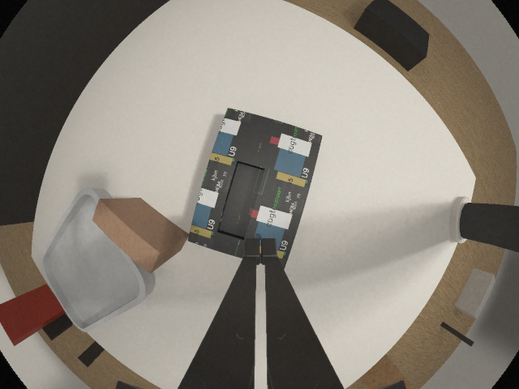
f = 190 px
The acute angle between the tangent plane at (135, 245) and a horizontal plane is 0 deg.
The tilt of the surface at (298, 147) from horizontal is 0 deg.
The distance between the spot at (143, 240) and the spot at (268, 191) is 13 centimetres.
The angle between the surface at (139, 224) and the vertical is 0 deg.
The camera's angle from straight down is 1 deg.
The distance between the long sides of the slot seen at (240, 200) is 3 centimetres.
